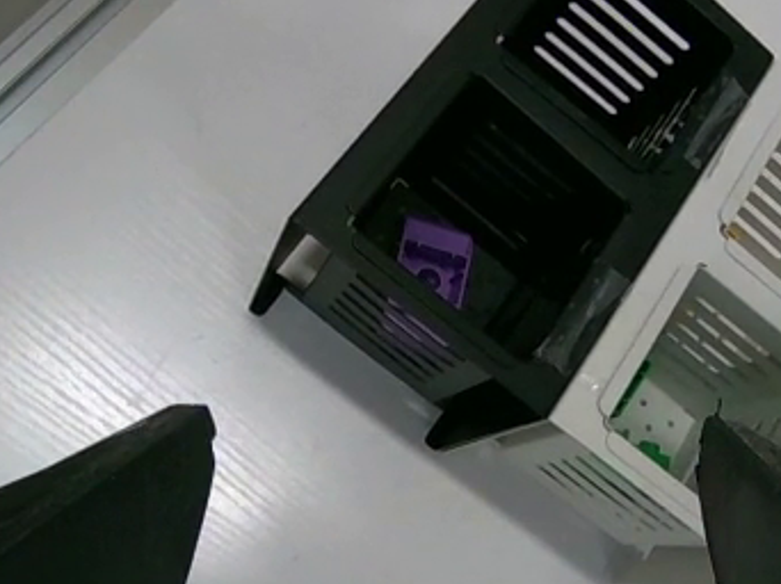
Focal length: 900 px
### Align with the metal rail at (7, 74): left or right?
To reach the metal rail at (7, 74), the hand has to go left.

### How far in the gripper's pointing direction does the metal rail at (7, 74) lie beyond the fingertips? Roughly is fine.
Moving straight along its axis, the tool tip reaches the level of the metal rail at (7, 74) after 26 cm.

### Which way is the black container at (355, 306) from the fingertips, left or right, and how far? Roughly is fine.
Taken left-right from the claw, the black container at (355, 306) is located 5 cm left.

